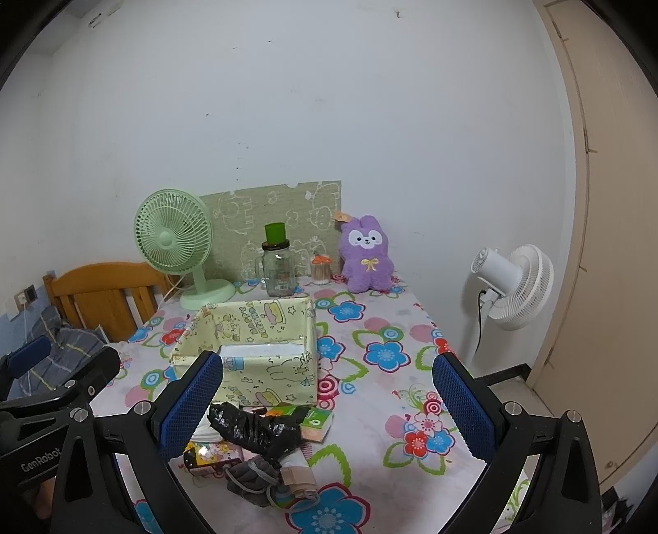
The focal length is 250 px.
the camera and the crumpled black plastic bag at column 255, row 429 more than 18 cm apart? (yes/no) Yes.
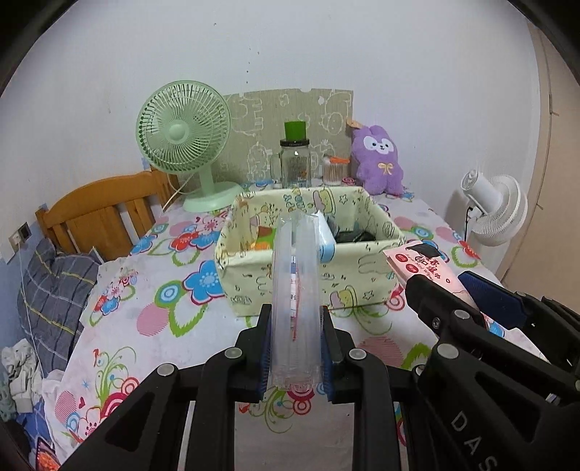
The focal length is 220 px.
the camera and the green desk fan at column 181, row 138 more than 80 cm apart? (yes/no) No.
